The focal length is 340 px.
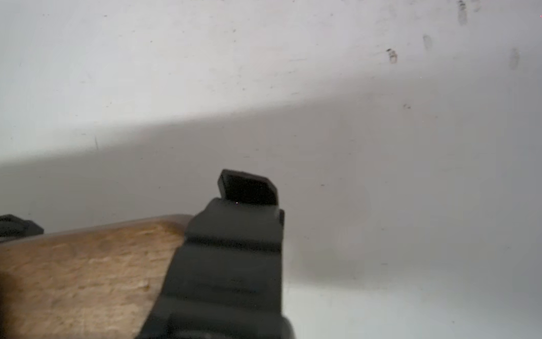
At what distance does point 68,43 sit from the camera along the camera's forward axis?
24.3cm

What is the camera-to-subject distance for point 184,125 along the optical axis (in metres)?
0.210

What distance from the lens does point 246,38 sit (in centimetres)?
21.7

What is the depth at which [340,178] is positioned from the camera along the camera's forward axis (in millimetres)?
187

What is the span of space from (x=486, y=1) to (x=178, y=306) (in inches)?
8.20

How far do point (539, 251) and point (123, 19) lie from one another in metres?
0.269

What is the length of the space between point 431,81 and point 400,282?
96 mm

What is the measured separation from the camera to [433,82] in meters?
0.191

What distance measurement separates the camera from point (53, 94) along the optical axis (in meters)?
0.234

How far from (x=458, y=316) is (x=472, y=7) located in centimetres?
14.4

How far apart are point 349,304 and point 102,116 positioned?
0.609 ft

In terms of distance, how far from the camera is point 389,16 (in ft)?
0.670

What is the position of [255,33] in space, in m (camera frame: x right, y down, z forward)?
(-0.011, -0.079, 0.216)

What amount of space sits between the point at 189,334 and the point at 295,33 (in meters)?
0.179

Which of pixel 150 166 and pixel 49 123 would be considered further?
pixel 49 123

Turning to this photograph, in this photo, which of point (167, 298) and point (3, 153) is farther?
point (3, 153)

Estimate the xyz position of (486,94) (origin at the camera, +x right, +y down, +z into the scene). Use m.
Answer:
(0.103, -0.034, 0.186)

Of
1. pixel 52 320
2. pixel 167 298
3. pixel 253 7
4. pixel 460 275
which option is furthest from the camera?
pixel 253 7

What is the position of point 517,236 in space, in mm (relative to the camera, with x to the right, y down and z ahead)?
(106, 28, 170)

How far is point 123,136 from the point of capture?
21.5cm

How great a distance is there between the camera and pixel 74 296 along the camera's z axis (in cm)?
10.5

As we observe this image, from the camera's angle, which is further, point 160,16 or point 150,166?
point 160,16

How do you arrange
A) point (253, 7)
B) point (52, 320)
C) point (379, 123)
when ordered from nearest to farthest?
point (52, 320) → point (379, 123) → point (253, 7)
